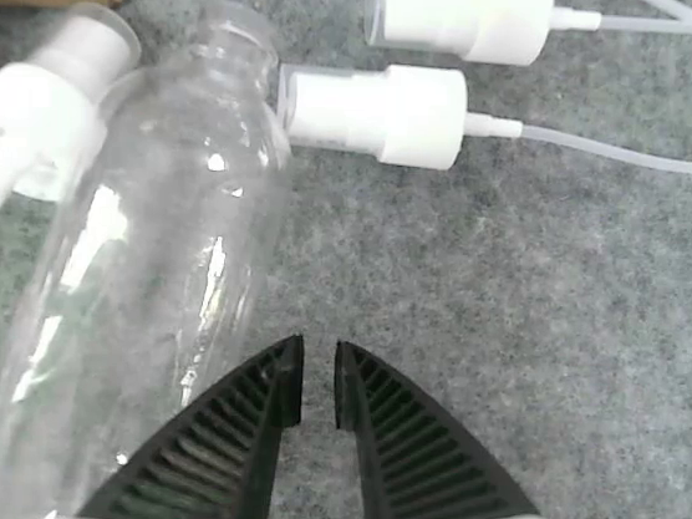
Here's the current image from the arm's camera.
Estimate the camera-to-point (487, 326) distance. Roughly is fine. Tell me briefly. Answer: It's roughly 14 cm from the lens.
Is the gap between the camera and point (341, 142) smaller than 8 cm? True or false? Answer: false
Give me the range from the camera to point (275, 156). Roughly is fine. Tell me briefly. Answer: The camera is 14 cm from point (275, 156).
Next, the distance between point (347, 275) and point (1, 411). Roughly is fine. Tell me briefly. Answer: It's about 9 cm.
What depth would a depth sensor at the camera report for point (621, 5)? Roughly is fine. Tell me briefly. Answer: Depth: 16 cm.
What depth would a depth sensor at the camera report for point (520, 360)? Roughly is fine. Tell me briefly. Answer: It's roughly 14 cm from the lens.
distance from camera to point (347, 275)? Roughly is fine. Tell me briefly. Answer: Its depth is about 14 cm.
